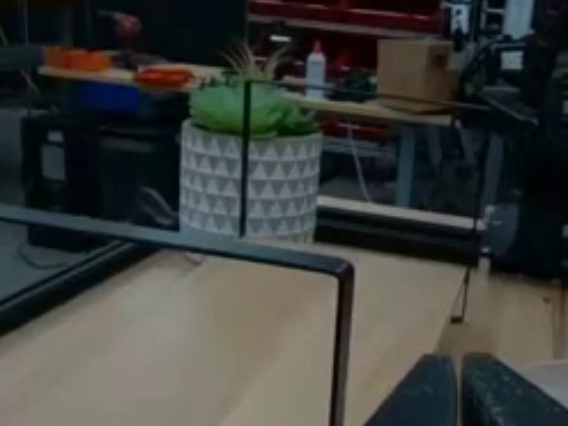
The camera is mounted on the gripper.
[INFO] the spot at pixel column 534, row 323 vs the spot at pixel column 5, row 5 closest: spot at pixel column 534, row 323
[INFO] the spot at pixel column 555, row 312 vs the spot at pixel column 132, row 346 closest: spot at pixel column 132, row 346
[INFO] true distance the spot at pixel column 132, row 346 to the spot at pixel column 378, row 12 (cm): 326.8
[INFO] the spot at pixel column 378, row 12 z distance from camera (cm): 359.7
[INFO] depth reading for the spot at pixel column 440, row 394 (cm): 8.6
